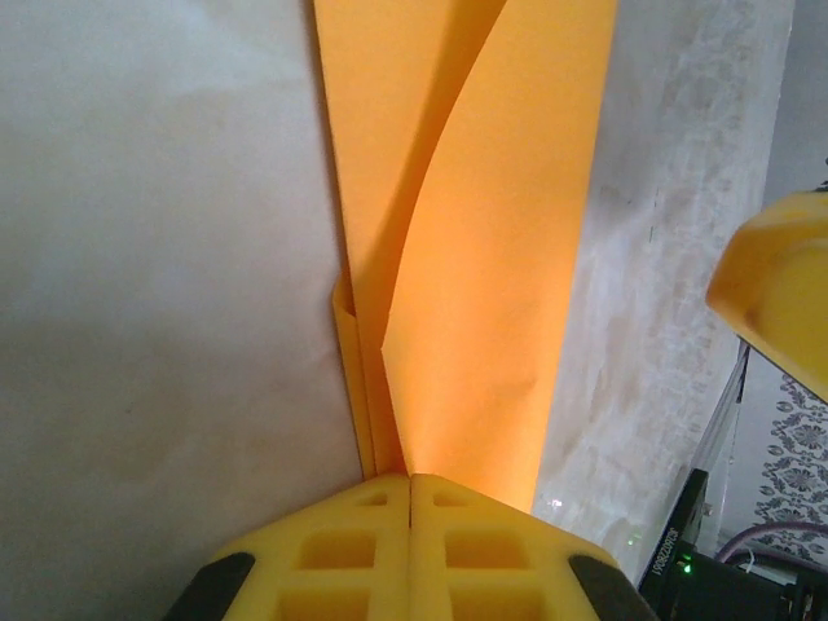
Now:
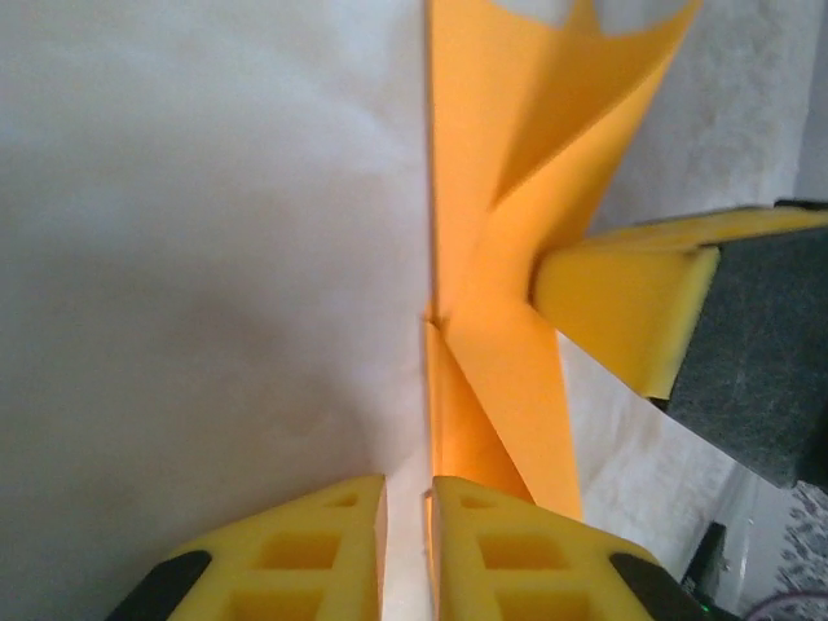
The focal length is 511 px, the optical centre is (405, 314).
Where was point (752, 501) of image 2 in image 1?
[732, 442]
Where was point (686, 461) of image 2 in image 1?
[667, 415]
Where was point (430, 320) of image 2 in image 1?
[341, 298]
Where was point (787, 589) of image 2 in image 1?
[764, 521]
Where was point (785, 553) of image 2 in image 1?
[764, 488]
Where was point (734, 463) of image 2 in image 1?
[714, 409]
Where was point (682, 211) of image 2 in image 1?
[659, 147]
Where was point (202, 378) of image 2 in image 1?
out of view
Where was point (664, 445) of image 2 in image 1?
[644, 403]
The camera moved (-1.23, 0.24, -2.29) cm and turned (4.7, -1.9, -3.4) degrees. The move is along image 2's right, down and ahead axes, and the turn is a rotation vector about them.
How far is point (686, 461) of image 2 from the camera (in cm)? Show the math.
Same point in image 1: (667, 415)
Lens distortion: small
Without the rotation = (667, 415) rotated by (-4.7, 1.9, 3.4) degrees = (687, 478)
Shift in y = 478 - 461 = 17 px
Pixels from centre = 478 - 314 = 164 px
Depth = (focal length * move down - pixels from centre * move ahead) / shift = (511 * 0.24 - 164 * (-2.29)) / 17 = (122.64 - (-375.56)) / 17 = 498.2 / 17 = 29.3 cm
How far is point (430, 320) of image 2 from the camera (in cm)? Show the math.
Same point in image 1: (341, 298)
Lens distortion: small
Without the rotation = (341, 298) rotated by (-4.7, 1.9, 3.4) degrees = (358, 337)
Shift in x = 358 - 430 = -72 px
Pixels from centre = 358 - 405 = -47 px
Depth = (focal length * move right - pixels from centre * move ahead) / shift = (511 * (-1.23) - (-47) * (-2.29)) / (-72) = (-628.53 - 107.63) / (-72) = -736.16 / (-72) = 10.2 cm
